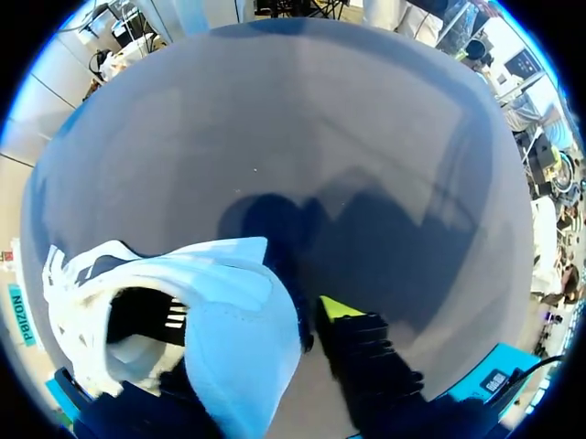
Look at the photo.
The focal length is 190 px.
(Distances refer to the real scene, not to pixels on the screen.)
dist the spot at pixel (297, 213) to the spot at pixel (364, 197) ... 6.0 cm
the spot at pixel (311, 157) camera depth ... 15.5 cm
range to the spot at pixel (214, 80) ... 15.7 cm
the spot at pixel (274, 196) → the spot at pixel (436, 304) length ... 20.0 cm
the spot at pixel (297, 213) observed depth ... 15.1 cm
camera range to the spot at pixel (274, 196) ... 15.1 cm
